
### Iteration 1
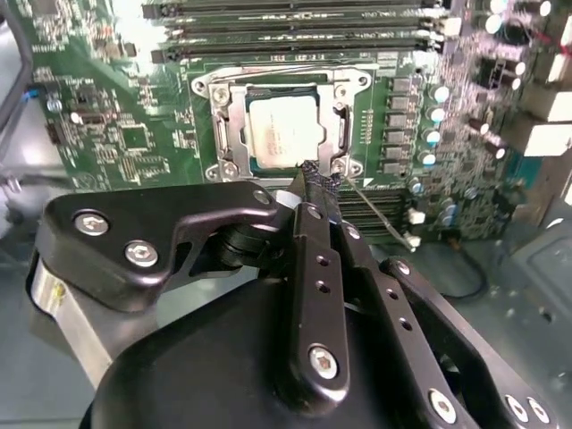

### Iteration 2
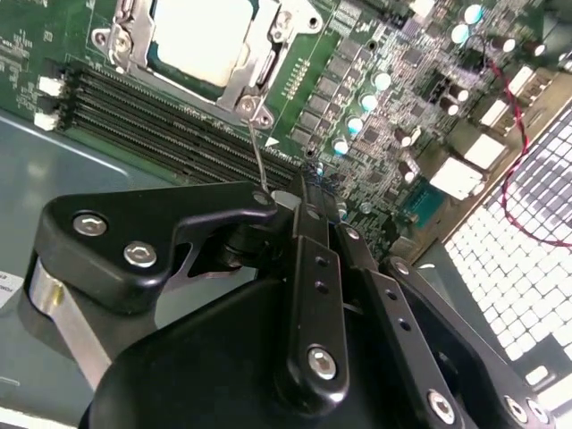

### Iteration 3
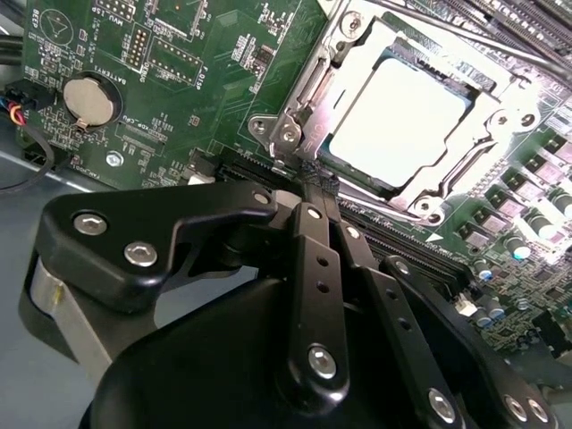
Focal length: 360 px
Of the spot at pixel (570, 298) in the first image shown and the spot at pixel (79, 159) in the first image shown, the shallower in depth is the spot at pixel (570, 298) in the first image shown.
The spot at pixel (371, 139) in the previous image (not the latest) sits 20.4 cm from the camera.
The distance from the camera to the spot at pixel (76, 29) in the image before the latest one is 18.0 cm.
